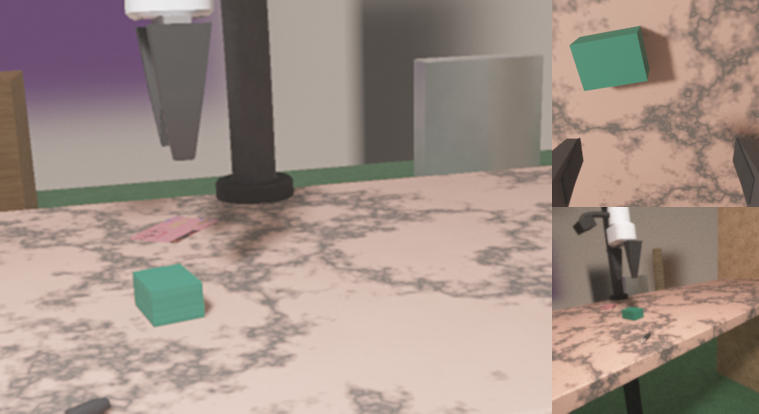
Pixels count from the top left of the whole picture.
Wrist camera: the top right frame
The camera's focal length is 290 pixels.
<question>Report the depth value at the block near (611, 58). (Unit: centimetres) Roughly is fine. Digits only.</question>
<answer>22</answer>
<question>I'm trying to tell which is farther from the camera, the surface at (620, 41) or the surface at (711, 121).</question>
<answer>surface at (711, 121)</answer>
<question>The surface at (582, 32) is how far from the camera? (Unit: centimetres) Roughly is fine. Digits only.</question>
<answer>24</answer>
